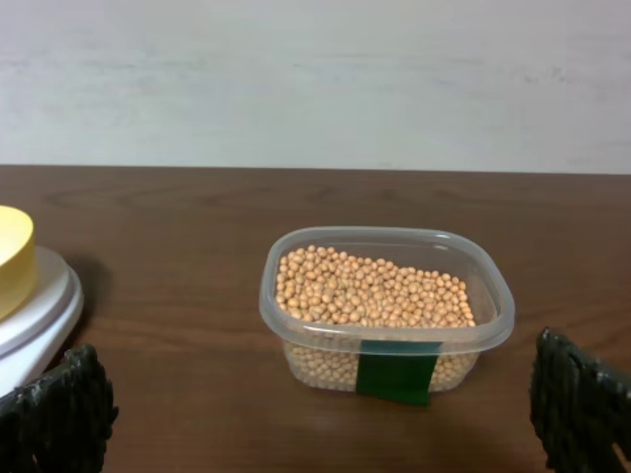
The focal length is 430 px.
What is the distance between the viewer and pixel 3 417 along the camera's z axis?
70 mm

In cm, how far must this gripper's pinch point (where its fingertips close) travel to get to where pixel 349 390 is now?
21.0

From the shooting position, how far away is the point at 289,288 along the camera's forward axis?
277 millimetres

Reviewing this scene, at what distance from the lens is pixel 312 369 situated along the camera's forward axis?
0.278 metres

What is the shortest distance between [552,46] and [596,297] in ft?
1.109

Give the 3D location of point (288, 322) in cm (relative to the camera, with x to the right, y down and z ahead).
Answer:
(-1.6, 4.9, 24.6)

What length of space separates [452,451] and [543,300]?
0.188 meters

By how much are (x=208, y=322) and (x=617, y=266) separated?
0.400 meters

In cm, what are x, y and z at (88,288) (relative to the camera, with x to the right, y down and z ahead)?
(-20.4, 4.7, 37.9)

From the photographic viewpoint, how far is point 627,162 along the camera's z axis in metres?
0.623

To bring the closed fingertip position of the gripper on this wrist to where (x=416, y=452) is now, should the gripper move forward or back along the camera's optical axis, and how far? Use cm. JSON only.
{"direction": "forward", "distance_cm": 16.1}

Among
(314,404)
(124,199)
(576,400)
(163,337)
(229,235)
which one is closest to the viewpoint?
(576,400)

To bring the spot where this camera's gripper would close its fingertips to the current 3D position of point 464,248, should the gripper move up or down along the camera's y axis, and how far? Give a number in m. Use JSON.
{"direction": "up", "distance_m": 0.025}

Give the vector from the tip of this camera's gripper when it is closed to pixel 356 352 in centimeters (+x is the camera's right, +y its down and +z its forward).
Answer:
(2.5, 3.1, 14.7)

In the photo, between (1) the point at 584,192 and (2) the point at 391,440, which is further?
(1) the point at 584,192

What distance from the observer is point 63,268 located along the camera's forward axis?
0.345 m

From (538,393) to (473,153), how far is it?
22.61 inches

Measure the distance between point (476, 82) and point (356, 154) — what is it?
0.599 ft

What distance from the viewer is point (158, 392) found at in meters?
0.287

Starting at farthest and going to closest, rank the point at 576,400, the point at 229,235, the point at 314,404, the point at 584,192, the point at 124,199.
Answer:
the point at 584,192 > the point at 124,199 > the point at 229,235 > the point at 314,404 > the point at 576,400

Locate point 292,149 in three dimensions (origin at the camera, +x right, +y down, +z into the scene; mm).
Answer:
(-33, -124, 604)

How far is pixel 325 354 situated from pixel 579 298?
10.30 inches

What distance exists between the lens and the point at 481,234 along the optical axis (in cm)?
47.4

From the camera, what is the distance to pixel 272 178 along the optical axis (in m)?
0.588

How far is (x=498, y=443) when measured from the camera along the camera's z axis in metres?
0.262

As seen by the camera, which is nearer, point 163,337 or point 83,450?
point 83,450
